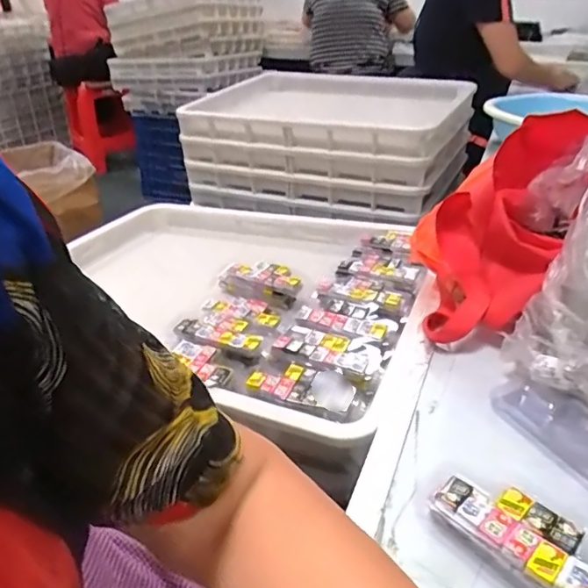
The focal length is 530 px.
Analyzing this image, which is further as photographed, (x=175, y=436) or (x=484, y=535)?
(x=484, y=535)

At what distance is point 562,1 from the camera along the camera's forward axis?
6.450 ft

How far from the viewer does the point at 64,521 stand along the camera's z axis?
0.22 m

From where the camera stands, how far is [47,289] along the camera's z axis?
205mm

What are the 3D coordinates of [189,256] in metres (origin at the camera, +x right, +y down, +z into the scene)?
(-0.202, -0.072, 1.021)

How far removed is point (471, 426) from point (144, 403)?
1.060 ft

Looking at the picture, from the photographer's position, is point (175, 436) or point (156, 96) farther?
point (156, 96)

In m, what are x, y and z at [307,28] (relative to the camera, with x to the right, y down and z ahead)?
(0.059, -1.152, 2.297)

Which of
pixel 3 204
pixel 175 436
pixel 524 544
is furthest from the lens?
pixel 524 544

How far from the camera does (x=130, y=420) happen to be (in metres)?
0.24

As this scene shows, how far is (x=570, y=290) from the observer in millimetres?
446

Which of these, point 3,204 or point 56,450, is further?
point 56,450

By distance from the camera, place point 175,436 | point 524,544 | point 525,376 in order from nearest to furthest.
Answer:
1. point 175,436
2. point 524,544
3. point 525,376

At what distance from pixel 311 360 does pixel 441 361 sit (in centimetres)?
15.7

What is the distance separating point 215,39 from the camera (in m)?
2.08

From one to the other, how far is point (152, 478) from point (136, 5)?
7.491 feet

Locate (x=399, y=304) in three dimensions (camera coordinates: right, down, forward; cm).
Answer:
(14.0, 1.5, 70.2)

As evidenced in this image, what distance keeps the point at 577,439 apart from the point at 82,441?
41.3cm

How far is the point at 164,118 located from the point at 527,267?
212.3cm

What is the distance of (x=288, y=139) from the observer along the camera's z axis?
113.1 centimetres

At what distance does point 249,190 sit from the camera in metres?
1.25

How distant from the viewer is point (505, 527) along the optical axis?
1.145 ft
